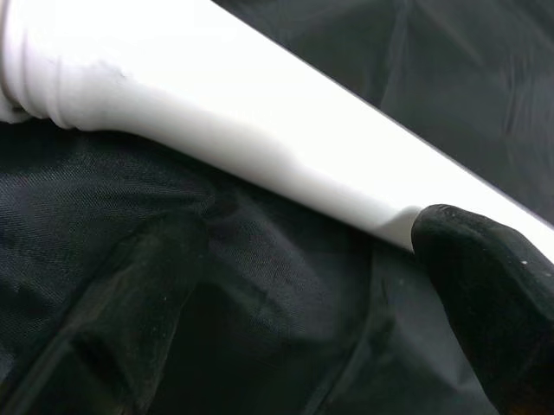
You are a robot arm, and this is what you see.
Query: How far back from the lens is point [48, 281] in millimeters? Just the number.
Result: 82
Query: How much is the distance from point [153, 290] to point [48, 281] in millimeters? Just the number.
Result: 36
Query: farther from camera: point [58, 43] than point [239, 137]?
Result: nope
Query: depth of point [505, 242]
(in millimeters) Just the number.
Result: 67
